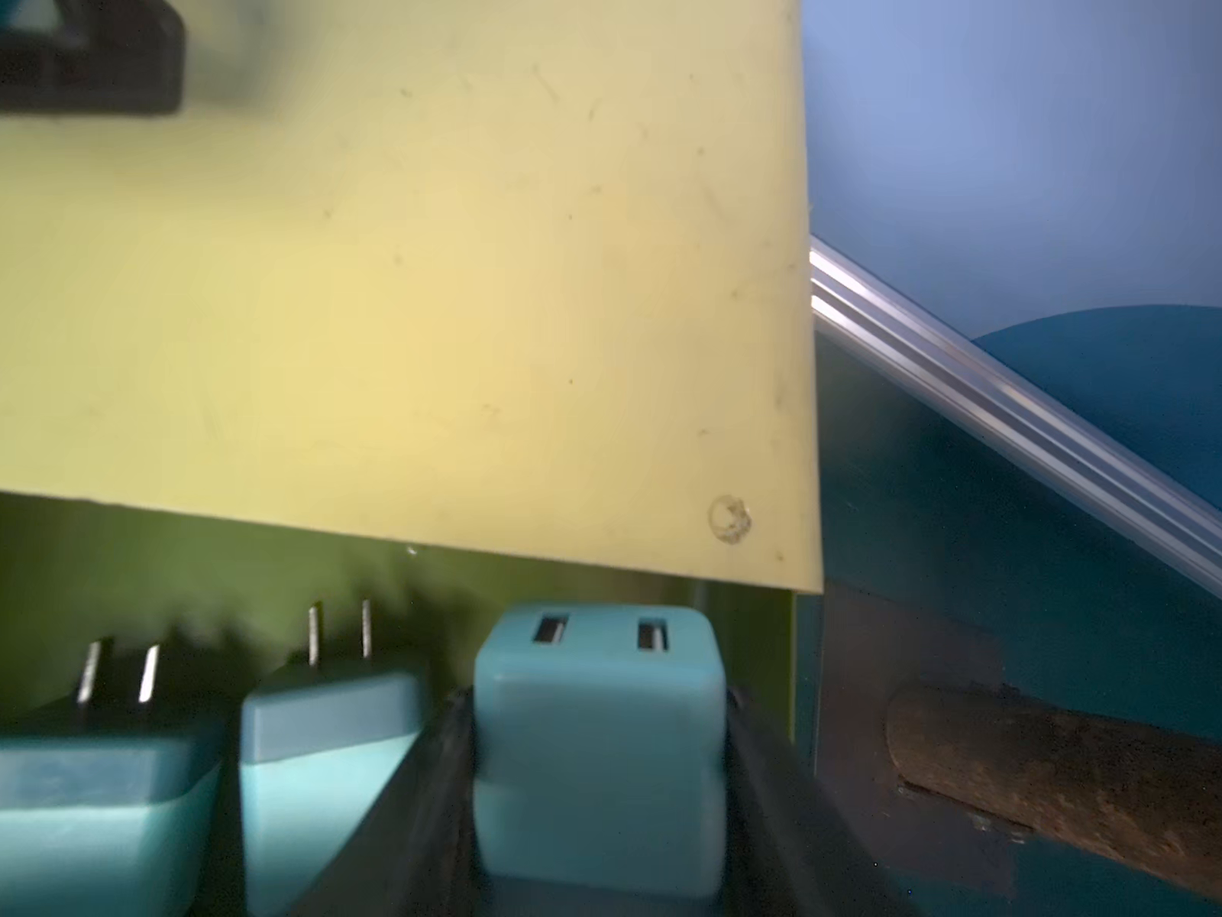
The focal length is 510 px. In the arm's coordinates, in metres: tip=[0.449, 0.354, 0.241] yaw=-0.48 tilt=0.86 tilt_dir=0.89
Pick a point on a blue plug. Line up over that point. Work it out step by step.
Blue plug: at (600, 763)
Where the gripper would land: (576, 741)
Offset right in the image ~ 0.001 m
Offset up in the image ~ -0.002 m
Image right, in the arm's axes = (cos(yaw), sin(yaw)) = (cos(-0.48), sin(-0.48)) = (0.887, -0.462)
Image up, in the arm's axes = (-sin(yaw), cos(yaw)) = (0.462, 0.887)
Move = offset right * image right + offset up * image up = 0.001 * (0.887, -0.462) + (-0.002) * (0.462, 0.887) = (0.000, -0.002) m
New position = tip + move = (0.449, 0.354) + (0.000, -0.002) = (0.449, 0.352) m
Length of the move = sqrt(0.000**2 + (-0.002)**2) = 0.002 m
Lined up before moving (within 0.02 m)? 0.002 < 0.02, so yes
